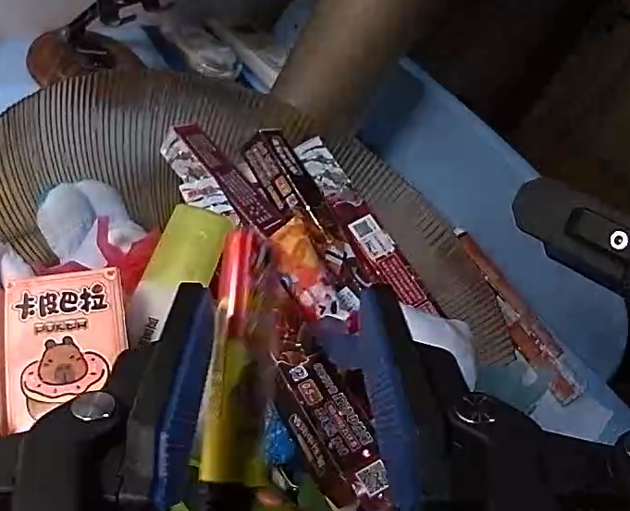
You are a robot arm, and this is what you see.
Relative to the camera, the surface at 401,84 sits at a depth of 46.3 cm.
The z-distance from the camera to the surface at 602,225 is 14.0 cm.
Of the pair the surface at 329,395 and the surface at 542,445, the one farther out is the surface at 329,395.
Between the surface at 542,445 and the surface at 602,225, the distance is 8.4 cm.
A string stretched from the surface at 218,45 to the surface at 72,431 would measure 42.4 cm.
